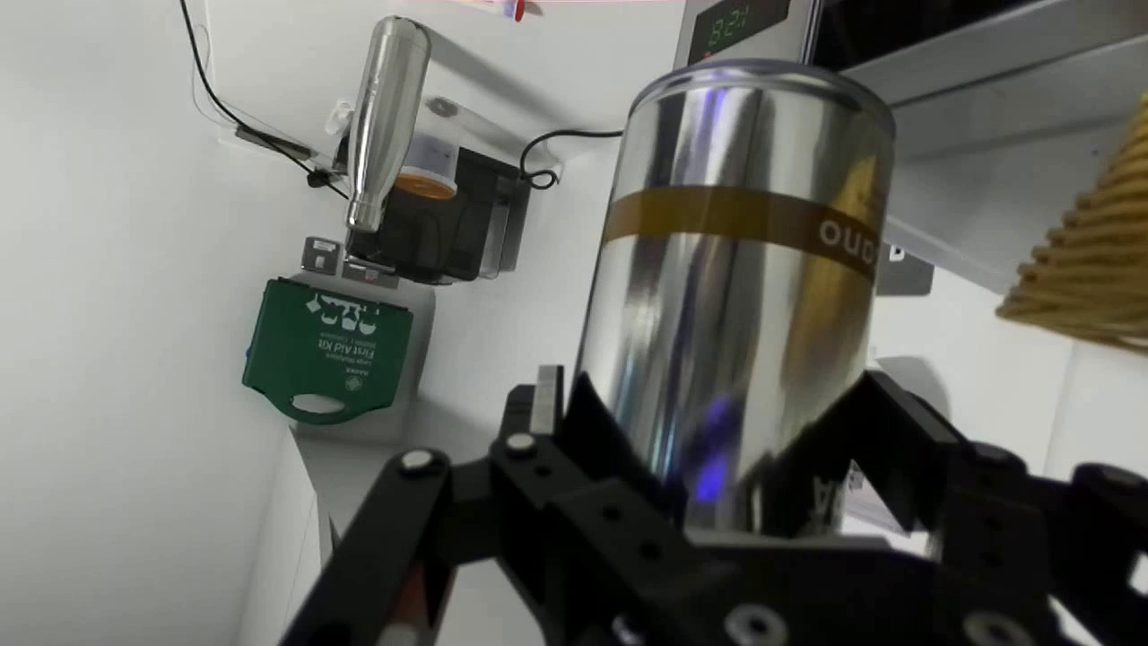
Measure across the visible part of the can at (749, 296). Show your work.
Physical span ~ 6.5 cm
Endpoints: (596, 265), (870, 322)
Span in pixels = sqrt((870 - 596)**2 + (322 - 265)**2) = 280 px
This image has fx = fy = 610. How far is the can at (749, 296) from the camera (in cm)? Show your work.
Distance from the camera = focal length * physical span / span in pixels = 610 * 6.5 / 280 = 14.2 cm
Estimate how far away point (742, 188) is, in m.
0.133
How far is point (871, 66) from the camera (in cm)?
19.1
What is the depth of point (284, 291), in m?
1.486
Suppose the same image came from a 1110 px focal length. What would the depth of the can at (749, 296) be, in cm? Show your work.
Distance from the camera = focal length * physical span / span in pixels = 1110 * 6.5 / 280 = 25.8 cm
